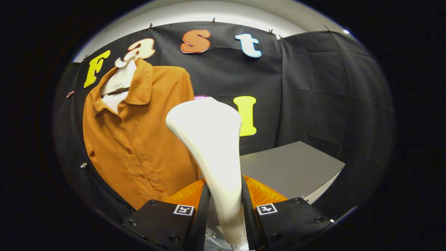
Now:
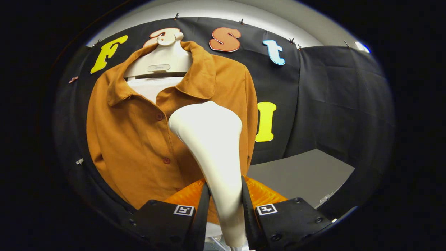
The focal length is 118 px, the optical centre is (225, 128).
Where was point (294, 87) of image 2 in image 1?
[276, 78]
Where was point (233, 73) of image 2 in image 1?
[168, 79]
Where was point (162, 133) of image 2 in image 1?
[124, 132]
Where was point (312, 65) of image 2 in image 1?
[294, 53]
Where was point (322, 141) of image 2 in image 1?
[313, 132]
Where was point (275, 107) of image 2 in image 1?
[254, 100]
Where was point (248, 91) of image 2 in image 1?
[184, 92]
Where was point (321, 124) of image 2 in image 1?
[309, 114]
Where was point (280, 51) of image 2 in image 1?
[255, 43]
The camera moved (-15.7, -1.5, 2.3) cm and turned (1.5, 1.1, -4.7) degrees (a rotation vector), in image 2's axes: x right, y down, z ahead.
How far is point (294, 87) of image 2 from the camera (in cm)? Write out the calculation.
In image 1: (276, 78)
Lens distortion: too large to triangulate
Depth ≈ 85.2 cm
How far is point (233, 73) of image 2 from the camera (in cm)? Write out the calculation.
In image 1: (168, 79)
Lens distortion: too large to triangulate
Depth ≈ 23.1 cm
